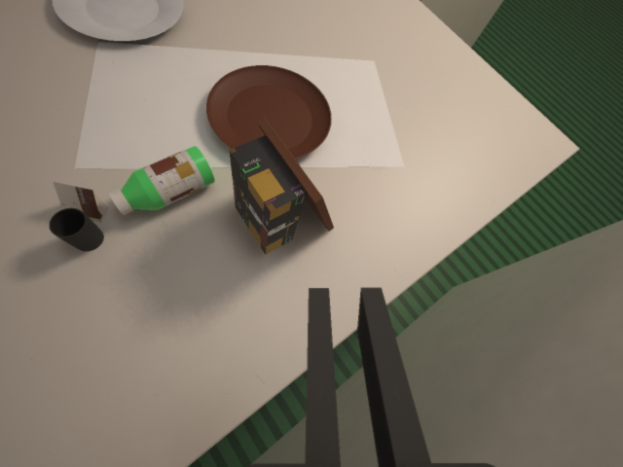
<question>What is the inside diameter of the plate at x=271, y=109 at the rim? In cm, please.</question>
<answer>19.4 cm</answer>
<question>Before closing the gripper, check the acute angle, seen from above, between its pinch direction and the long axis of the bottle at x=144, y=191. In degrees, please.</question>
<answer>36°</answer>
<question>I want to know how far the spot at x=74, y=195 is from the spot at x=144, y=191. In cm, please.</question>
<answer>8.5 cm</answer>
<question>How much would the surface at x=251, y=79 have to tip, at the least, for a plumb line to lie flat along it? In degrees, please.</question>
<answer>68°</answer>
